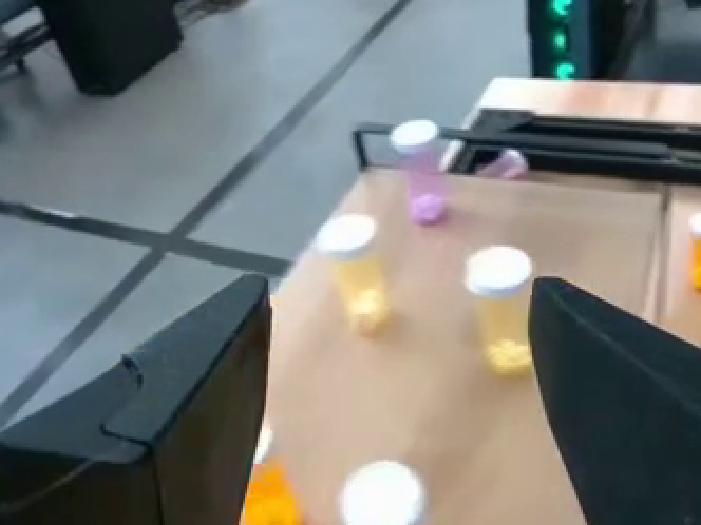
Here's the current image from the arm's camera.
1. Going straight to the pink bottle seen at (414, 140) from the yellow medicine bottle seen at (273, 521), does the wrist move toward the image's left or right side?
[1] right [2] left
[1] right
2. From the camera's perspective, is 'to the left of the yellow medicine bottle seen at (273, 521)' a wrong description of where the pink bottle seen at (414, 140) is?
[1] no [2] yes
[2] yes
3. Which statement about distance from the camera is false: the pink bottle seen at (414, 140) is nearer or the yellow medicine bottle seen at (273, 521) is nearer?
[1] the yellow medicine bottle is nearer [2] the pink bottle is nearer
[2] the pink bottle is nearer
